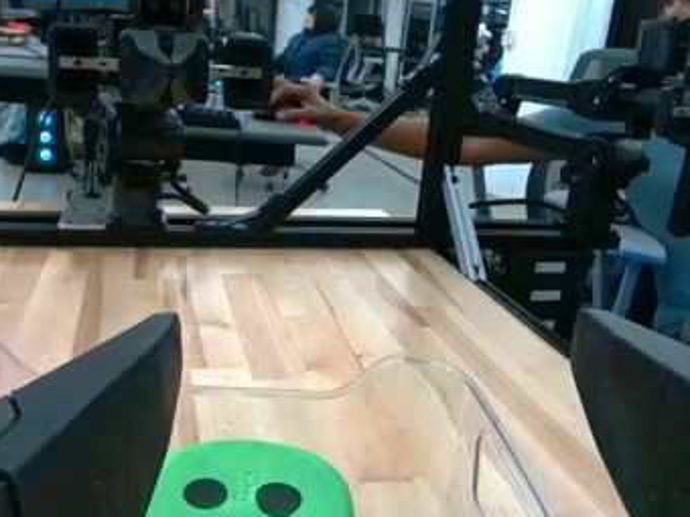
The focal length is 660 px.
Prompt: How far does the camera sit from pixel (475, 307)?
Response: 680 millimeters

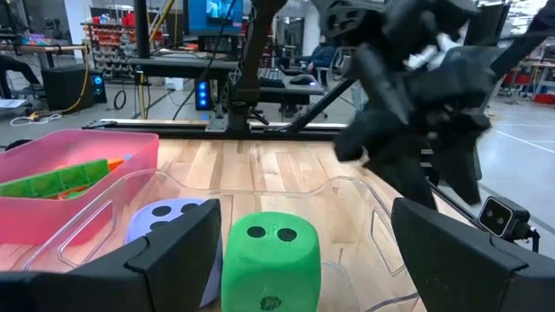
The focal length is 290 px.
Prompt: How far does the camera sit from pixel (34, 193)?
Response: 378 millimeters

